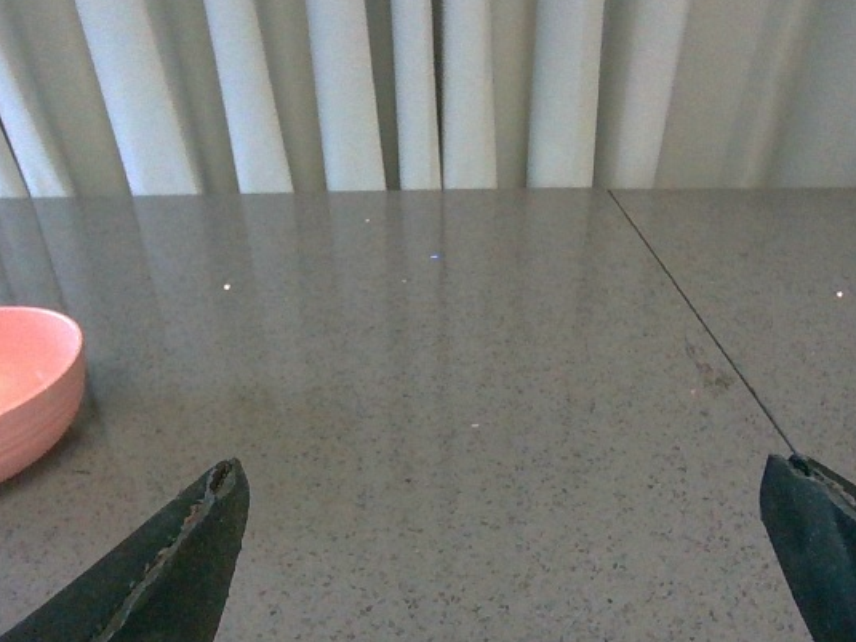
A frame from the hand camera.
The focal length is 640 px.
Where does the bowl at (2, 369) sit laterally compared with the fingertips, in mm? Roughly is fine. Return JSON. Count right as positive.
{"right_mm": -269}
Along the approach direction, how far must the gripper still advance to reach the bowl, in mm? Roughly is fine. Return JSON.
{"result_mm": 241}
